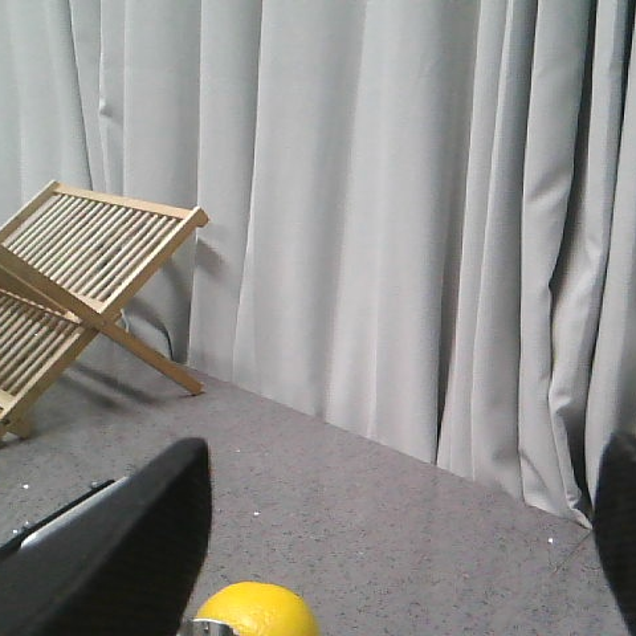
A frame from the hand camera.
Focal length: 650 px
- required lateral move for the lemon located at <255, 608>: left
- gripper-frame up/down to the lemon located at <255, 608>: down by 261 mm
